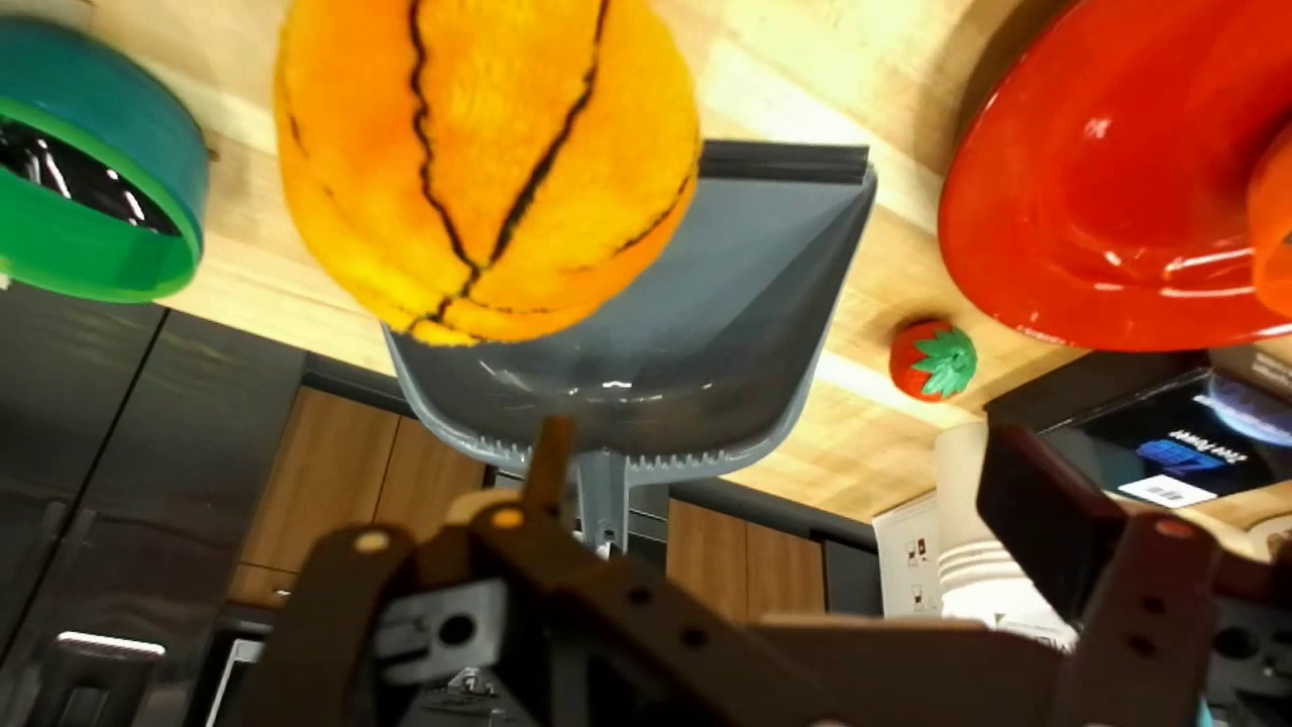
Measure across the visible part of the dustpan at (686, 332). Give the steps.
True size ≈ 23.7 cm
Endpoints: (473, 457), (863, 230)
Apparent size = √((863 − 473)² + (457 − 230)²) = 451 px
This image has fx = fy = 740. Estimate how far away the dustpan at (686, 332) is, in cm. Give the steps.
Distance = focal length × true size / apparent size = 740 × 23.7 / 451 = 38.9 cm
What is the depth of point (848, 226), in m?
0.33
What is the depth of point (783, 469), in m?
0.56
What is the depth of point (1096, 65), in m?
0.25
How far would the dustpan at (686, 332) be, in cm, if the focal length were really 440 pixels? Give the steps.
Distance = focal length × true size / apparent size = 440 × 23.7 / 451 = 23.1 cm
